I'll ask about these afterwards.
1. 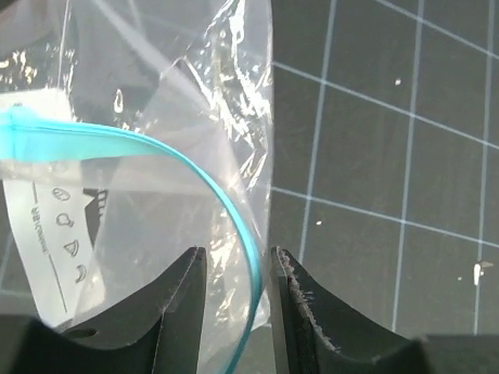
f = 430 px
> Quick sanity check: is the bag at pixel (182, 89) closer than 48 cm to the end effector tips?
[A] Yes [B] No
A
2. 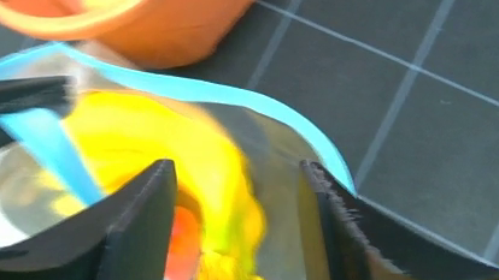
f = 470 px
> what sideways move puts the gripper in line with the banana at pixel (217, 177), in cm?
left: 1.1 cm
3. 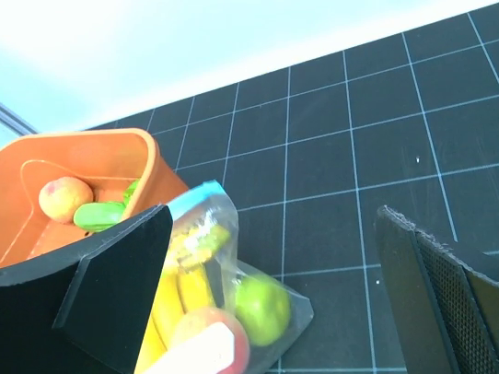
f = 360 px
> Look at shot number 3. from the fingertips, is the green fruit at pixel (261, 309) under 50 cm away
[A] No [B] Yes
B
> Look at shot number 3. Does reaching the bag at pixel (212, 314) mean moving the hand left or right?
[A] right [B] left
B
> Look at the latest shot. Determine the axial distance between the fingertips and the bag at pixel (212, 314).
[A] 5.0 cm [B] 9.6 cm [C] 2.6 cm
C
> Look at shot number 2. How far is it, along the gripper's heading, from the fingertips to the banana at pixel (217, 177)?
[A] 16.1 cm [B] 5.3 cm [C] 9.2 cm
B
